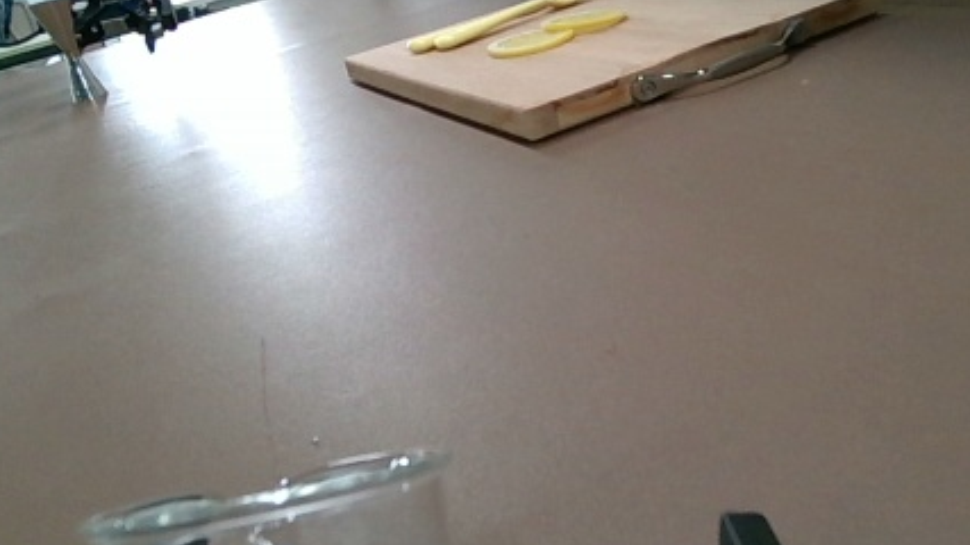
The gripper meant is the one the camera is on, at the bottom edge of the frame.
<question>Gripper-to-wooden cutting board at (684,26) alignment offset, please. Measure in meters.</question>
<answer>0.109 m to the right, 0.127 m up</answer>
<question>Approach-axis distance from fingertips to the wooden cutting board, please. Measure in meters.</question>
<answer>approx. 0.377 m</answer>
